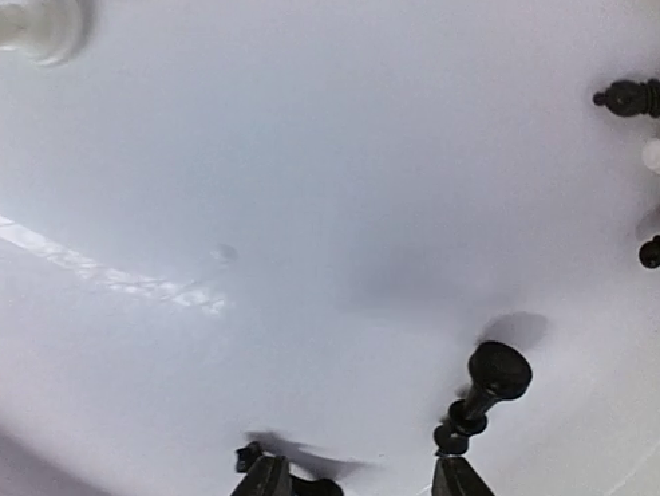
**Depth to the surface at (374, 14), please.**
Roughly 4 in.

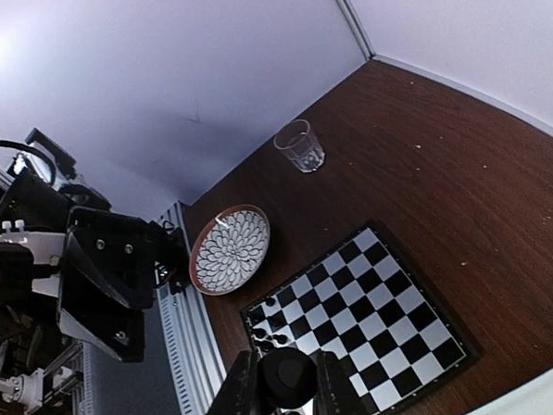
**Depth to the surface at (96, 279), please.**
Roughly 6 in.

